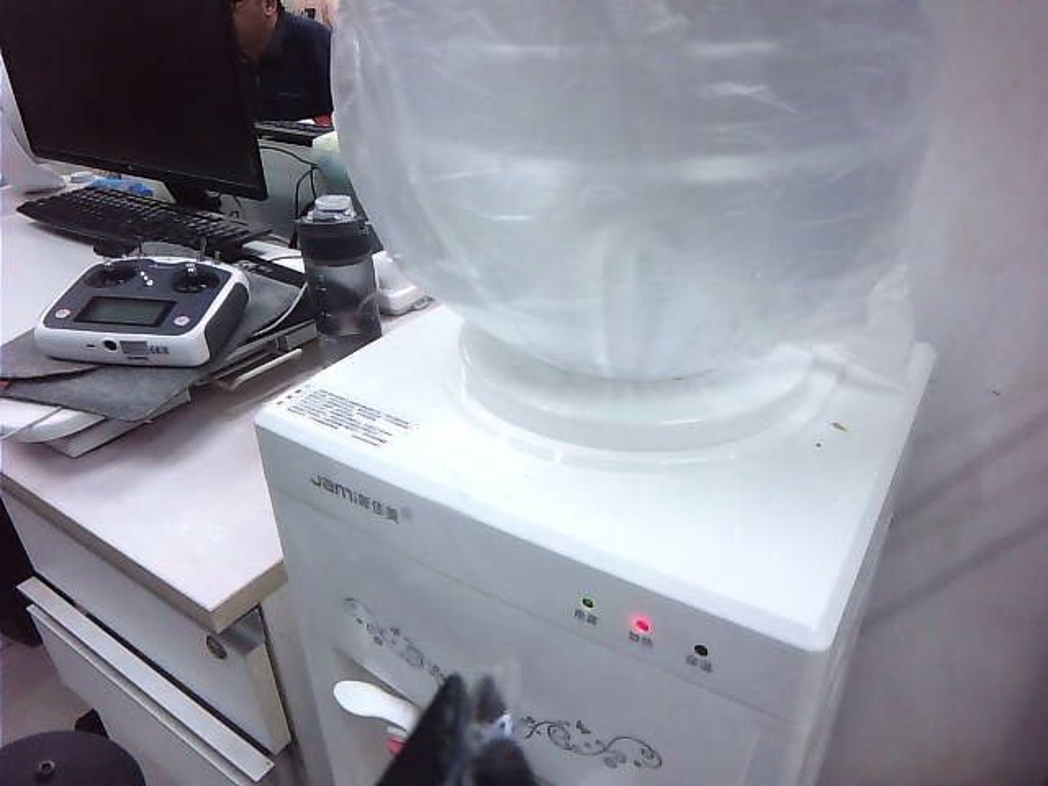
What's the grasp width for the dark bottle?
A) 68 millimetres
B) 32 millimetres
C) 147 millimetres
A
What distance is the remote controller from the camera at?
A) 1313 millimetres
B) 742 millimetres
B
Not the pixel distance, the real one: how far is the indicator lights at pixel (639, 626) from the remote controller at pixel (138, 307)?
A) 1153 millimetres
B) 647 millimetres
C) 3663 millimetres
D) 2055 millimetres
B
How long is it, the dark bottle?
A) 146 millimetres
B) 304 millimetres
A
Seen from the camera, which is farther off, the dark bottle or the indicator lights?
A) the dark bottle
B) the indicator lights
A
